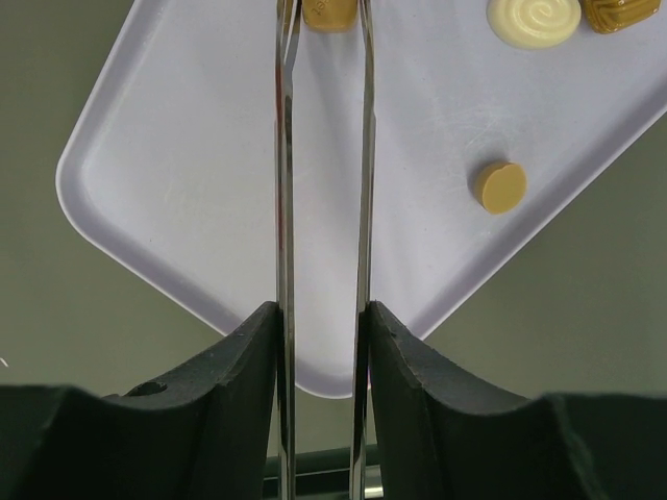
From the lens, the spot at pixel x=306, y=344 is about 10.2 inches away.
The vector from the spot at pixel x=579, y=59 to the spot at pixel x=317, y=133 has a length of 5.0 inches.
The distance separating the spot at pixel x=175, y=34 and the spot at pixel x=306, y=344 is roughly 7.3 inches.
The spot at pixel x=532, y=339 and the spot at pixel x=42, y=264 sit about 12.2 inches from each other.
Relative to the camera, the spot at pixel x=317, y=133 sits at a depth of 8.3 inches.
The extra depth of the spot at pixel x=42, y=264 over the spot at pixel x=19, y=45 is 1.9 inches.
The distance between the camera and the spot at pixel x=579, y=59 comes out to 7.3 inches.
